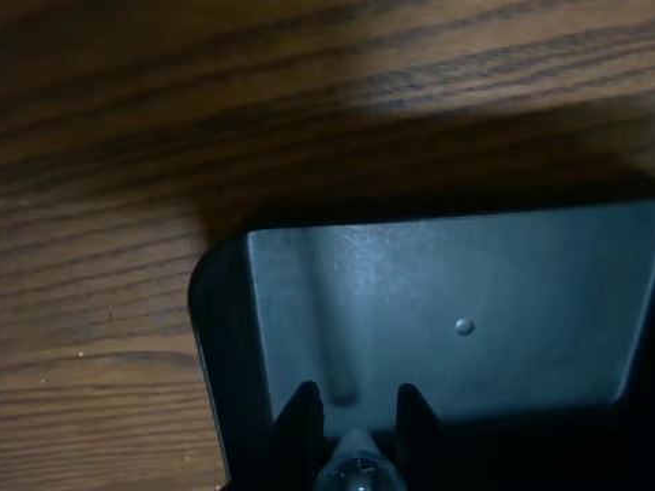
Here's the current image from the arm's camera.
For this image, determine the depth of the surface at [478, 370]. In centimetres, please. Roughly is fine. Tell me briefly.
=> The camera is separated from the surface at [478, 370] by 18 cm.
For this image, determine the depth of the surface at [21, 367]. In centimetres, please. Roughly is fine. Tell me briefly.
=> The camera is separated from the surface at [21, 367] by 17 cm.
For this image, determine the depth of the surface at [234, 141]. In centimetres, please. Roughly is fine. Tell me briefly.
=> The camera is separated from the surface at [234, 141] by 14 cm.
For this image, determine the depth of the surface at [546, 235]. In centimetres, please. Roughly is fine. Tell me briefly.
=> The camera is separated from the surface at [546, 235] by 16 cm.
